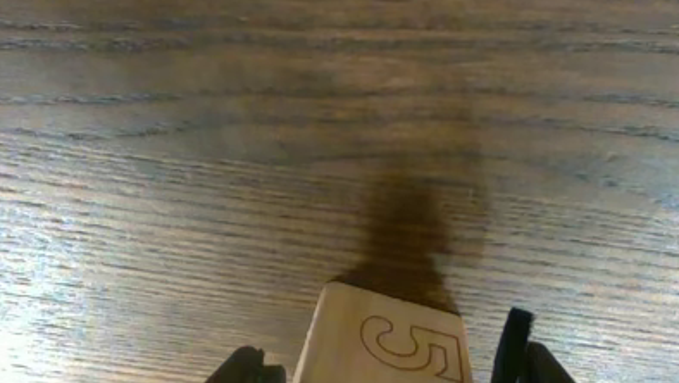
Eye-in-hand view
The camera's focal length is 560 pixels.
Q1. Estimate the real-world distance between the spot at <374, 68> and the wooden worktop near <323, 125>. Measure in mm. Digits only.
A1. 14

Q2. Estimate the real-world distance between the spot at <493, 133> and the spot at <157, 21>. Measure in mm. Digits only.
A2. 61

Q3. Estimate the real-world distance between the spot at <409, 182> and the spot at <245, 273>. Measure in mm. Digits only.
A3. 39

Q4. Estimate the real-world distance between the spot at <195, 347> and the spot at <636, 69>. Measure in mm. Digits only.
A4. 104

